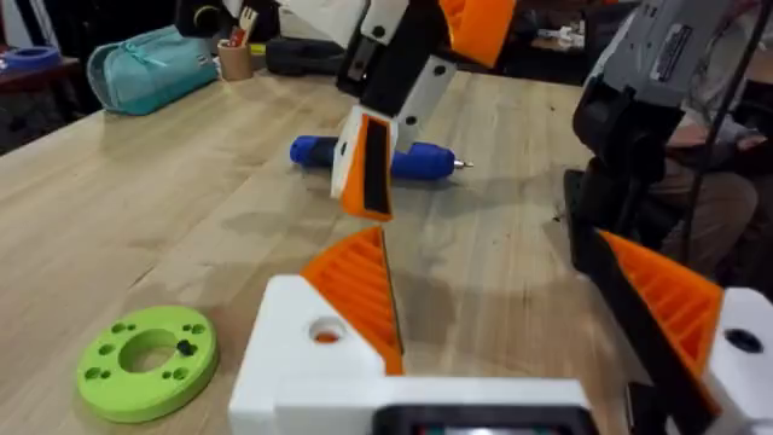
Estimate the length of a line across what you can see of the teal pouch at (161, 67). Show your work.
Physical size ≈ 20.7 cm
Edges: (92, 89), (210, 53)
Size in pixels = √((210 - 92)² + (89 - 53)²) = 123 px
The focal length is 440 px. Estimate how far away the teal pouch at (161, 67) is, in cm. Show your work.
Depth = focal length × physical size / size in pixels = 440 × 20.7 / 123 = 74.0 cm
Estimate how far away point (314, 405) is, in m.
0.086
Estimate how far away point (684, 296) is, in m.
0.123
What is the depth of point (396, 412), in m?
0.083
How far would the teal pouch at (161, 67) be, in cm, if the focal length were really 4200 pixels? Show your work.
Depth = focal length × physical size / size in pixels = 4200 × 20.7 / 123 = 706.8 cm
